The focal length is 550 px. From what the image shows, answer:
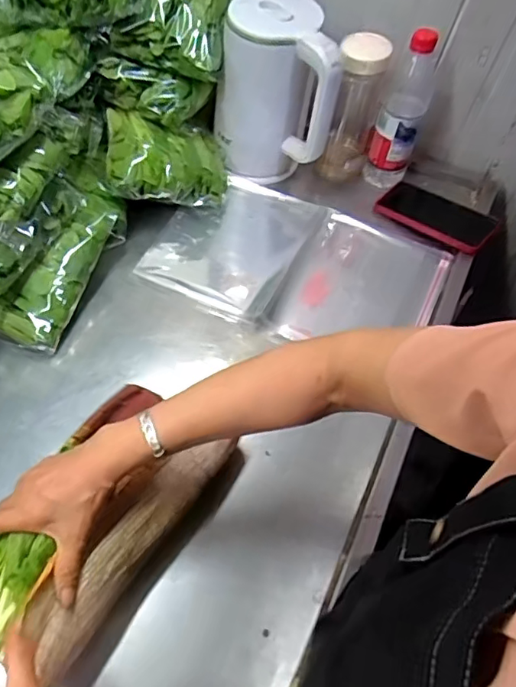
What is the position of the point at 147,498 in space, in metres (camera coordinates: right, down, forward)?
(-0.107, 0.147, 0.518)

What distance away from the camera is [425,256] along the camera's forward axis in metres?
0.798

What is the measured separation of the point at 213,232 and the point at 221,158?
0.385 feet

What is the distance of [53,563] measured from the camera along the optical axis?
0.449 metres

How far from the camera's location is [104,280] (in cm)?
74.4

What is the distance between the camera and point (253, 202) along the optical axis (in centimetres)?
85.7

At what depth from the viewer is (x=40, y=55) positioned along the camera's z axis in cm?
64.7

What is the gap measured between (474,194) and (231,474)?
22.82 inches

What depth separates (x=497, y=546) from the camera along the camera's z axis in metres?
0.270

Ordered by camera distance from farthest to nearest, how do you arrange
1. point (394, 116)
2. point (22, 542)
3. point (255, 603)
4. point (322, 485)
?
point (394, 116) > point (322, 485) > point (255, 603) > point (22, 542)

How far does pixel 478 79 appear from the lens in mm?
804

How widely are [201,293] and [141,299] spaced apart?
83 millimetres

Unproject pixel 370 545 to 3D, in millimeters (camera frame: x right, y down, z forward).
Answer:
(106, 195, 559)

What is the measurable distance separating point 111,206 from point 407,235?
0.429 meters

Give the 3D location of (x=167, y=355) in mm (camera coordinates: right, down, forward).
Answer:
(-119, 15, 694)

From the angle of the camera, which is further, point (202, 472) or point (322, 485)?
point (322, 485)

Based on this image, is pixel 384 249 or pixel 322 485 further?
pixel 384 249

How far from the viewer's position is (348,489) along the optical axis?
61.5 centimetres

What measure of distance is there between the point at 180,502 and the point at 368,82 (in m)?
0.583

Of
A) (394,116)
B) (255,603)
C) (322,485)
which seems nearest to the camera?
(255,603)

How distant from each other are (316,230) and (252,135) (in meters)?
0.172

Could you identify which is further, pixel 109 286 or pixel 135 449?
pixel 109 286

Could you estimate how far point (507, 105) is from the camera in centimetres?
82.1
